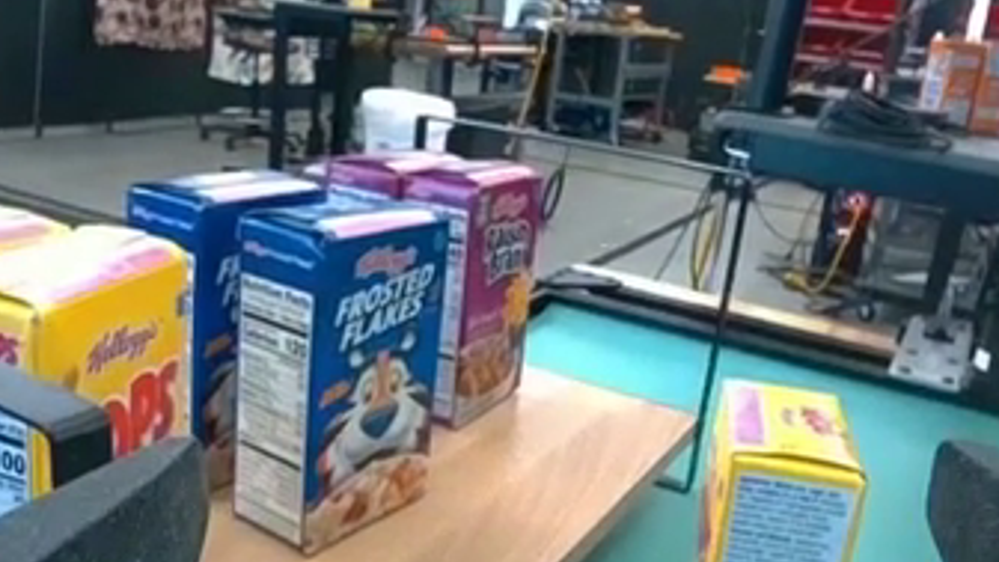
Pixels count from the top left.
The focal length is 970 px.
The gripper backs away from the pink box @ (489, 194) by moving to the right.
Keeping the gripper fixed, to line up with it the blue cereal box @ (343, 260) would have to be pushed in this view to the right.
